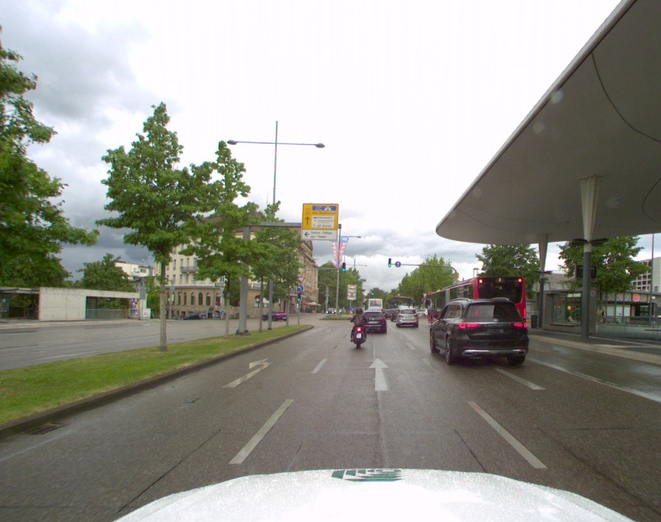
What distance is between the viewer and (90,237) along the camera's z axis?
9.02m

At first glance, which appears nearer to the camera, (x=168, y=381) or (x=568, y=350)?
(x=168, y=381)

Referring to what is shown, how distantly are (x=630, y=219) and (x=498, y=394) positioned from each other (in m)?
24.2

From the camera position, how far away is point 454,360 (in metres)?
10.8

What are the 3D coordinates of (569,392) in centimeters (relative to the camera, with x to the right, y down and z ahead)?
(436, 234, 718)

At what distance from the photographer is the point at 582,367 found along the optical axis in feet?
33.6

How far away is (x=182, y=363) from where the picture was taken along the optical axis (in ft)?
36.5

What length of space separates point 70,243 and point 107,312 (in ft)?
177

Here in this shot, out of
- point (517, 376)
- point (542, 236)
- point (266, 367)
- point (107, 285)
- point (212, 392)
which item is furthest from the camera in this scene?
point (107, 285)

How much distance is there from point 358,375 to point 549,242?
26698mm

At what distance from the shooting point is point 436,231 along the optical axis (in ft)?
114

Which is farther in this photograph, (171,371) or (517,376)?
(171,371)

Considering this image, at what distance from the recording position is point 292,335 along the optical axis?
23924mm

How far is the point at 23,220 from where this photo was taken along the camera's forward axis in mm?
7800

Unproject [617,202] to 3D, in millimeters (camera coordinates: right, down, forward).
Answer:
(15207, -3022, 21722)

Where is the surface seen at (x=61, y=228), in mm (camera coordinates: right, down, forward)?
(-5175, -568, 8775)

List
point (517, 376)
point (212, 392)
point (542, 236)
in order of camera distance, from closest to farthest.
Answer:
point (212, 392) < point (517, 376) < point (542, 236)

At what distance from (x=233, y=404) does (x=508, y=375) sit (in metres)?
6.04

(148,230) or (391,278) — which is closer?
(148,230)

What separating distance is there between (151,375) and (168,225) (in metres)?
6.49

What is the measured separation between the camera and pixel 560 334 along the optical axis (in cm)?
2028

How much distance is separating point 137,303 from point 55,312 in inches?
501

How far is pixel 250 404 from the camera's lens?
680 cm
